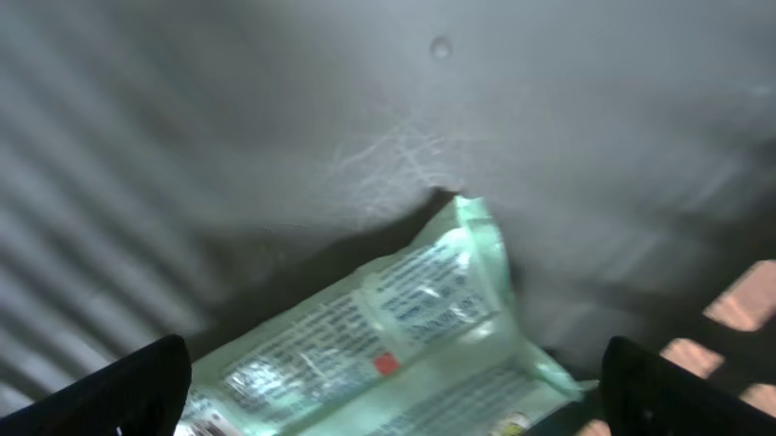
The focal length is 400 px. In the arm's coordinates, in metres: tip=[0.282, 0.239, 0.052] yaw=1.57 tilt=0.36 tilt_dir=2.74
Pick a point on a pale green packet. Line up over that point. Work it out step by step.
Pale green packet: pixel (440, 373)
Spot straight below the gripper: (377, 330)
Gap right in the image ≈ 0.019 m
Gap up in the image ≈ -0.014 m
Image right, in the arm's axes = (cos(yaw), sin(yaw)) = (cos(1.57), sin(1.57)) = (0.001, 1.000)
Image up, in the arm's axes = (-sin(yaw), cos(yaw)) = (-1.000, 0.001)
Move = gap right · image right + gap up · image up = 0.019 · (0.001, 1.000) + (-0.014) · (-1.000, 0.001) = (0.014, 0.019) m
New position = tip + move = (0.282, 0.239) + (0.014, 0.019) = (0.296, 0.258) m
Length of the move = √(0.014² + 0.019²) = 0.024 m
Already lined up (within 0.02 m)? 0.024 ≥ 0.02, so no
